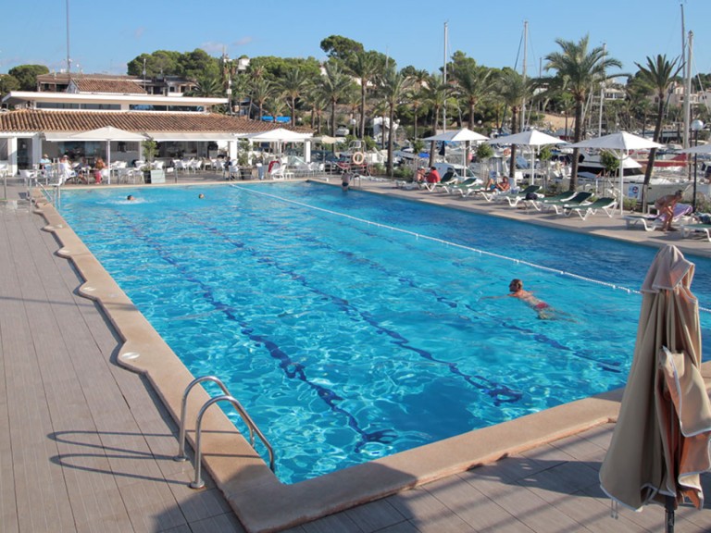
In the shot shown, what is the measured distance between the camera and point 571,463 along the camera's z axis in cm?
495

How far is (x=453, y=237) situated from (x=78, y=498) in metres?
13.8

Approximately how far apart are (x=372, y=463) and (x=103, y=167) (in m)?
25.9

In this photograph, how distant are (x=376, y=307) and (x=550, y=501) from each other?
6745mm

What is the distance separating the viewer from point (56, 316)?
8477mm

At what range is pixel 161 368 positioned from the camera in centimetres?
671

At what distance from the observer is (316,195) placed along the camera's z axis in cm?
2583

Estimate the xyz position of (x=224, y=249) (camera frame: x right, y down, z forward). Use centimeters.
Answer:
(-300, -39, 1545)

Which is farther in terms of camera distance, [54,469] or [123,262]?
[123,262]

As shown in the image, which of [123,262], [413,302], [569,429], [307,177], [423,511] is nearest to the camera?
[423,511]

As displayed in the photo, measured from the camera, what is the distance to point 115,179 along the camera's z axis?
2845cm

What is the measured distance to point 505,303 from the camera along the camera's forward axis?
11.1 m

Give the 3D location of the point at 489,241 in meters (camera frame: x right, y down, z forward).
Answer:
(3.31, -0.63, 16.66)

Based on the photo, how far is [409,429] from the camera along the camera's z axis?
6.94 m

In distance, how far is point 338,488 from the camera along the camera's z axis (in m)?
4.50

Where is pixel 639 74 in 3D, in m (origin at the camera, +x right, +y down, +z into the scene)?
(13.08, -8.86, 31.06)

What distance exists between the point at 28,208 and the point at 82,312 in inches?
454

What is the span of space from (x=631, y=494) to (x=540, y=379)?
15.1 feet

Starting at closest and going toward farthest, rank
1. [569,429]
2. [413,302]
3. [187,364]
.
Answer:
[569,429], [187,364], [413,302]

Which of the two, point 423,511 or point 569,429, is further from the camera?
point 569,429

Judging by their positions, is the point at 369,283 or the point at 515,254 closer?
the point at 369,283

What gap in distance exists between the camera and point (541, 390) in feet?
25.9

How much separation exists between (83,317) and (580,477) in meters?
6.32
